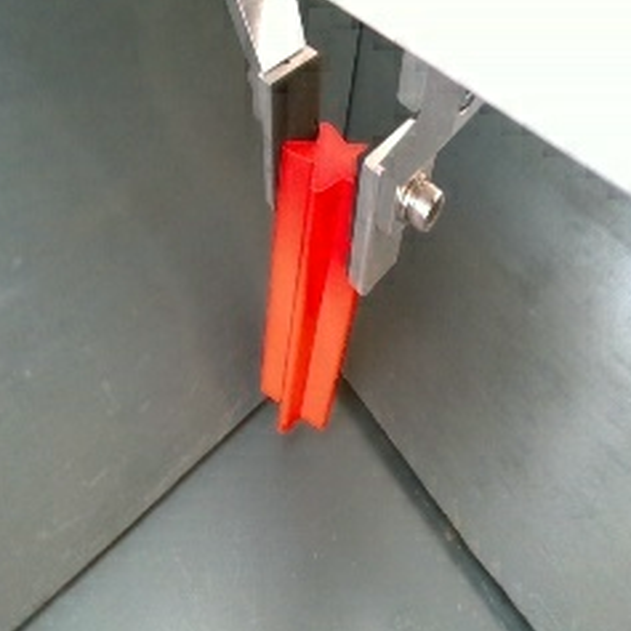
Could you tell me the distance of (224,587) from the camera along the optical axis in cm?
19.1

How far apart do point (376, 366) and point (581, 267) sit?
9.9 cm

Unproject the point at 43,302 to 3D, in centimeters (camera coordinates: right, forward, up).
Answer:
(-11.2, 16.6, 0.4)

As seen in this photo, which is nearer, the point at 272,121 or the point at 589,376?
the point at 272,121

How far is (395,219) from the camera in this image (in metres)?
0.119

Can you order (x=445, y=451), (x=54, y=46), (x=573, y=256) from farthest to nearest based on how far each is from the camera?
1. (x=445, y=451)
2. (x=573, y=256)
3. (x=54, y=46)

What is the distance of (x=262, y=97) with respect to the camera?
131mm

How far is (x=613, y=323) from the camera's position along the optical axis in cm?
17.6

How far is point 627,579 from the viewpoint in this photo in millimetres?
170

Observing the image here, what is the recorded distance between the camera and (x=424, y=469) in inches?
8.21

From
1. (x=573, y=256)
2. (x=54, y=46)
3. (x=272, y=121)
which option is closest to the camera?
(x=272, y=121)

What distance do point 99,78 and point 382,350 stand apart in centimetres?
16.3

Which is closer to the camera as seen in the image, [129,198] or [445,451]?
[129,198]

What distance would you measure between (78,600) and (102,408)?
66mm

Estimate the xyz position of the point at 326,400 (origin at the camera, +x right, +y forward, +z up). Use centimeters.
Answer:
(0.5, 20.1, -3.1)

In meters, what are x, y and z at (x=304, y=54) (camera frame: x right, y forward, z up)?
(-0.004, 0.135, 0.064)

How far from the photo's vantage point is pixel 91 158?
17.2cm

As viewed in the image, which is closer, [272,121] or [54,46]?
[272,121]

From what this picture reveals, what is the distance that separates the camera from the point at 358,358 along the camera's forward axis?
9.02 inches

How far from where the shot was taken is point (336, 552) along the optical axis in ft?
0.662

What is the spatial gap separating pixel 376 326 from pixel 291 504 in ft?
0.269

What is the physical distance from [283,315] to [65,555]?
125 mm

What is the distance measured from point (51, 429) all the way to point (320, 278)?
12.3cm
